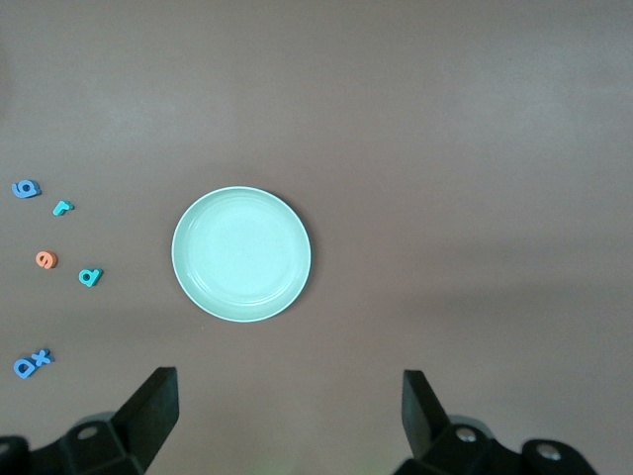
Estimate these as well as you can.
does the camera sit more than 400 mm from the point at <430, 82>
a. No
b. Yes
b
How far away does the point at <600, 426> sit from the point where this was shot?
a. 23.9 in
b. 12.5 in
a
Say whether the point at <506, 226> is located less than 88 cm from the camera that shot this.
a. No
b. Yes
b
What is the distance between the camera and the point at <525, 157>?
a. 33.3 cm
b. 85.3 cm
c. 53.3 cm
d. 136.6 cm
c
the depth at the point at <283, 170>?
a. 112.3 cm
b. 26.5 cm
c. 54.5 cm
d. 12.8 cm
c
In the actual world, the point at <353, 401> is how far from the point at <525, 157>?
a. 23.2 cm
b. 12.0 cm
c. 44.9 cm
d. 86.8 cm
c
